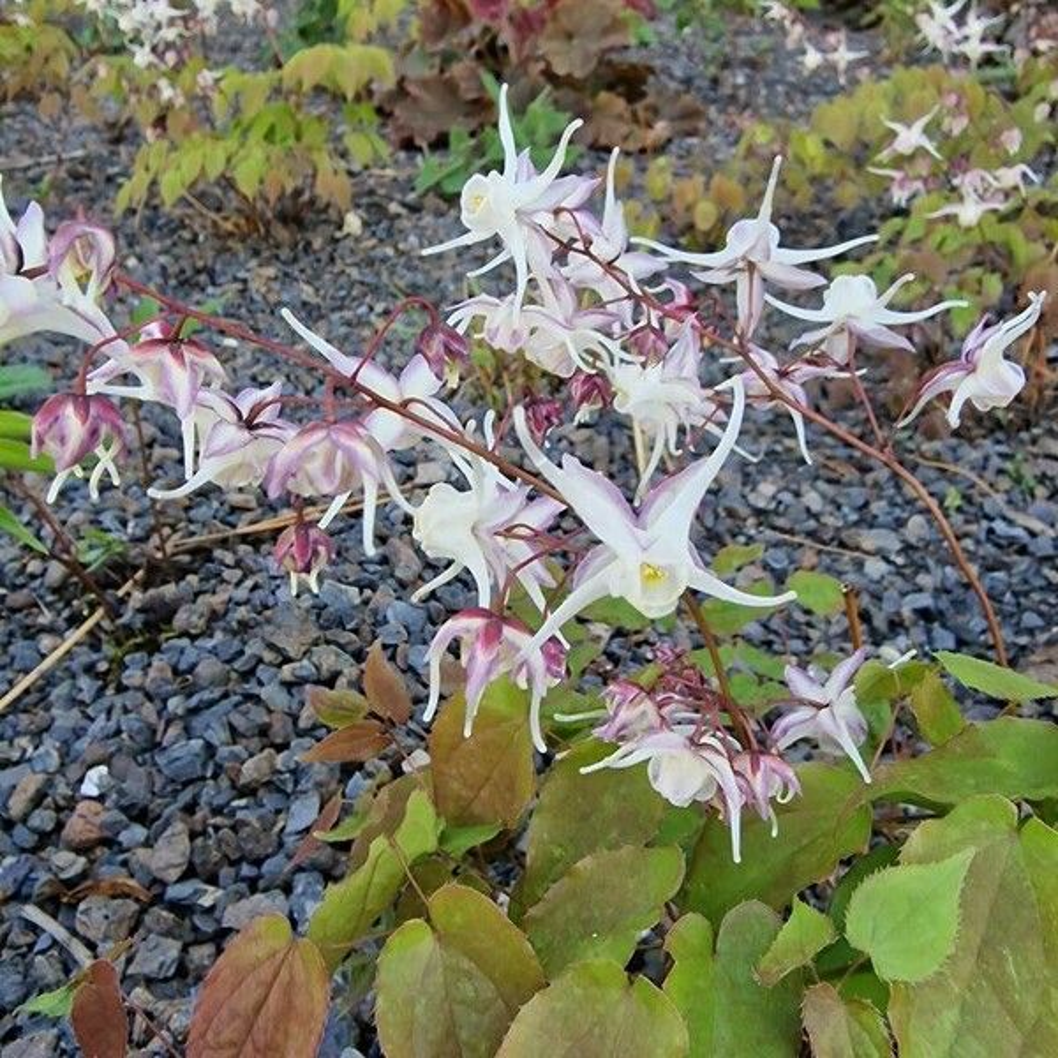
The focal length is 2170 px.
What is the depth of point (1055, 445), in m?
0.644
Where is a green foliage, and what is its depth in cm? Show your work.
Pixel: (780, 854)
Endpoints: (681, 905), (861, 785)
Span in pixels = √((861 − 681)² + (905 − 785)²) = 216 px
True span ≈ 3.6 cm
Distance = focal length × true span ÷ span in pixels = 2170 × 3.6 ÷ 216 = 36.2 cm
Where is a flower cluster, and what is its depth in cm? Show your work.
Pixel: (946, 170)
Endpoints: (886, 147), (1023, 191)
Span in pixels = √((1023 − 886)² + (191 − 147)²) = 144 px
True span ≈ 4.6 cm
Distance = focal length × true span ÷ span in pixels = 2170 × 4.6 ÷ 144 = 69.3 cm
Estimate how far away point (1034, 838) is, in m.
0.322
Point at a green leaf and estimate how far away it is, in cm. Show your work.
Pixel: (988, 940)
Endpoints: (976, 1057), (1004, 801)
Span in pixels = √((1004 − 976)² + (1057 − 801)²) = 258 px
True span ≈ 3.7 cm
Distance = focal length × true span ÷ span in pixels = 2170 × 3.7 ÷ 258 = 31.1 cm
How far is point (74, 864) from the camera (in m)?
0.461
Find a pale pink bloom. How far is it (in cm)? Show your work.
Pixel: (642, 535)
Endpoints: (540, 471), (794, 595)
Span in pixels = √((794 − 540)² + (595 − 471)²) = 283 px
True span ≈ 3.9 cm
Distance = focal length × true span ÷ span in pixels = 2170 × 3.9 ÷ 283 = 29.9 cm
